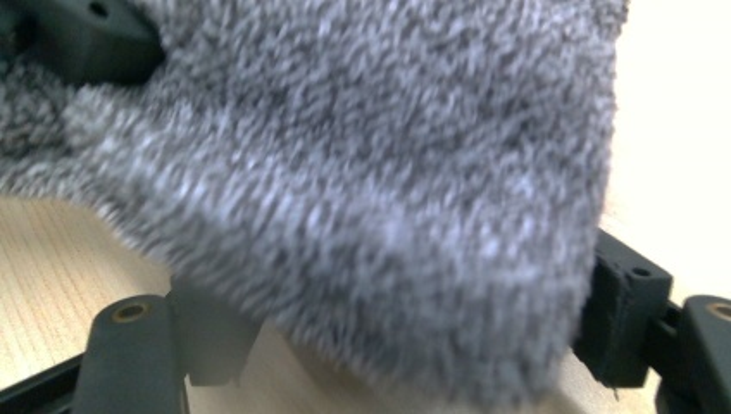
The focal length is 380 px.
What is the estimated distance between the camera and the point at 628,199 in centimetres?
11.7

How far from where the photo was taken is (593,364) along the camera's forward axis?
7.3cm

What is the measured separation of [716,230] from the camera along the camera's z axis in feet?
0.366

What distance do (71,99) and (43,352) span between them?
69mm

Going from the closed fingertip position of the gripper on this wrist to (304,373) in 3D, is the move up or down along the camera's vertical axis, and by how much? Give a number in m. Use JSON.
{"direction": "down", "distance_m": 0.035}

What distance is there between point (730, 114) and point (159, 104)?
18.3 centimetres

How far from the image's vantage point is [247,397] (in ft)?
0.297

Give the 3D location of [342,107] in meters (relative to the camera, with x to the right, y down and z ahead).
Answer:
(-0.004, -0.018, 0.070)

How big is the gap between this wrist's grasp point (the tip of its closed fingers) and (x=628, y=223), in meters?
0.071

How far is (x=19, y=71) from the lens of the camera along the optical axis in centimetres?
7.0

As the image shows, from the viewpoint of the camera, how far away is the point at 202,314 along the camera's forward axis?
6.5 cm

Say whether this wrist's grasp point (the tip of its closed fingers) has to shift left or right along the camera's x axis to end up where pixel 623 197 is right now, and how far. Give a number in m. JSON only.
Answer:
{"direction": "right", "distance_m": 0.073}

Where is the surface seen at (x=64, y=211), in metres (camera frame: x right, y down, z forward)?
(-0.095, 0.002, 0.117)

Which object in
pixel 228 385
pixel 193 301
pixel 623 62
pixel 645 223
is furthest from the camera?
pixel 623 62

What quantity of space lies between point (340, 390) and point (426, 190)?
0.180 feet

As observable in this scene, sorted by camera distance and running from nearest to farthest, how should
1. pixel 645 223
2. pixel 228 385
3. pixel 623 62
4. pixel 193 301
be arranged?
pixel 193 301
pixel 228 385
pixel 645 223
pixel 623 62

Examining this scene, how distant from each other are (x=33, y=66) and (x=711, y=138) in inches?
7.56

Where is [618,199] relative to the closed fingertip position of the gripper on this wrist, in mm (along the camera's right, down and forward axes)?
(71, -9, 5)

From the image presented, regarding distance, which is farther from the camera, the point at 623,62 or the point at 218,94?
the point at 623,62

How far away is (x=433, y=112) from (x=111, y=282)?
0.100 m

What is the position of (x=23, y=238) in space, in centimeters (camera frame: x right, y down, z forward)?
(-10.4, 1.0, 11.3)

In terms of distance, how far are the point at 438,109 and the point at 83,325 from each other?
0.106m

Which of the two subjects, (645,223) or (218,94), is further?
(645,223)

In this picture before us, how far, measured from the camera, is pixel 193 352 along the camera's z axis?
0.066 m

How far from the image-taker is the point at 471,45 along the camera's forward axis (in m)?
0.068

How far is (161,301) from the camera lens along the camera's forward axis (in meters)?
0.065

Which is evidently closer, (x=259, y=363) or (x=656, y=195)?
(x=259, y=363)
